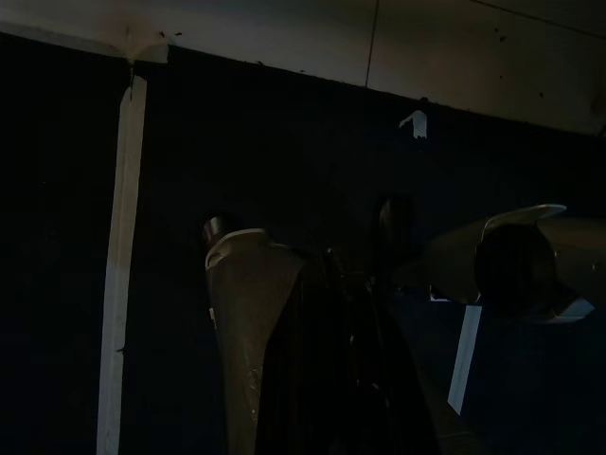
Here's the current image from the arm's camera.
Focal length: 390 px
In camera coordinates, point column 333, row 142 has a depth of 65 cm.
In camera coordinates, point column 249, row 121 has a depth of 61 cm.
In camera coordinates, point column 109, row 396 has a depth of 63 cm.
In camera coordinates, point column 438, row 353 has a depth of 76 cm.
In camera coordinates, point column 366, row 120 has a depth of 65 cm.
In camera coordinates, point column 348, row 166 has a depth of 66 cm.
